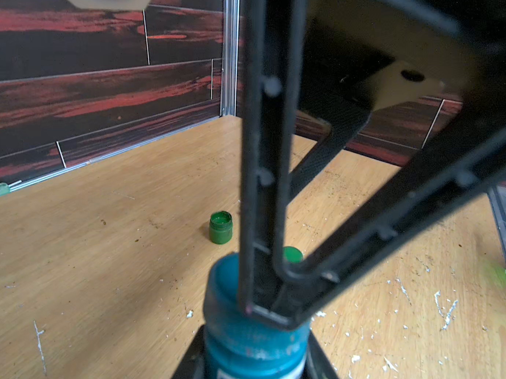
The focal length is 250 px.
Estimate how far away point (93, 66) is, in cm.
47.6
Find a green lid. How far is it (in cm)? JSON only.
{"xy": [222, 220], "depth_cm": 34.1}
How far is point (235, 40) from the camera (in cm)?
73.2
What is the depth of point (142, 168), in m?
0.500
